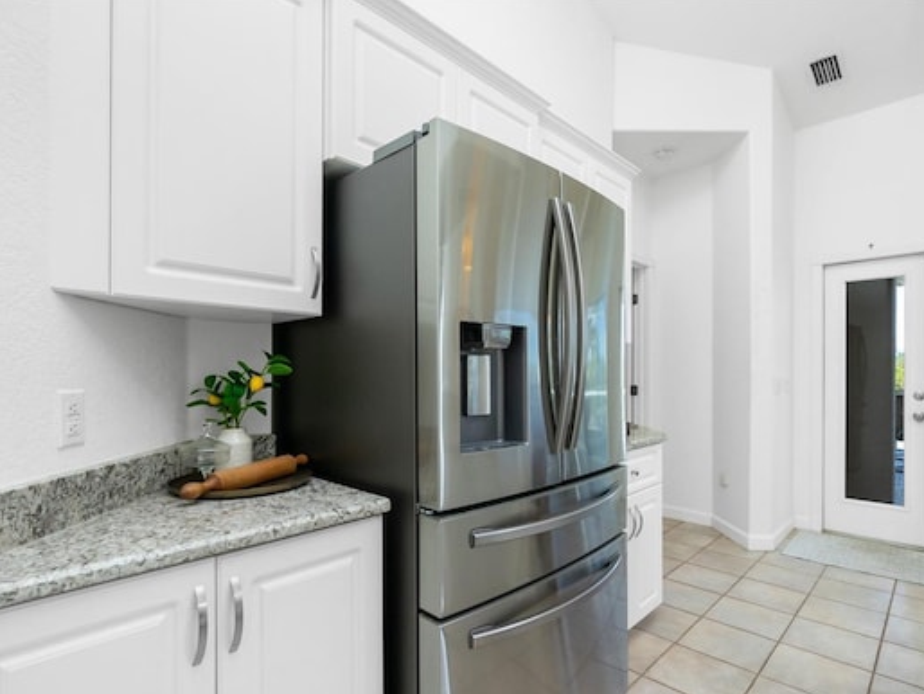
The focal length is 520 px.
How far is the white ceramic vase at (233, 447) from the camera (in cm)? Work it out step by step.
Edge pixels: (235, 427), (235, 467)
Real span: about 11.4 cm
Span in pixels = 467 - 427 = 40 px
Distance = focal length * real span / span in pixels = 520 * 11.4 / 40 = 148.2 cm
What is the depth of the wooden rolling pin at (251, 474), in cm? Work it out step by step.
Edge pixels: (177, 494), (309, 461)
Real span: about 35.7 cm
Span in pixels = sqrt((309 - 177)^2 + (494 - 461)^2) = 136 px
Distance = focal length * real span / span in pixels = 520 * 35.7 / 136 = 136.5 cm
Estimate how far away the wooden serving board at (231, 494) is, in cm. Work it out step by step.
Edge pixels: (167, 487), (309, 483)
Real span: about 38.4 cm
Span in pixels = sqrt((309 - 167)^2 + (487 - 483)^2) = 142 px
Distance = focal length * real span / span in pixels = 520 * 38.4 / 142 = 140.6 cm
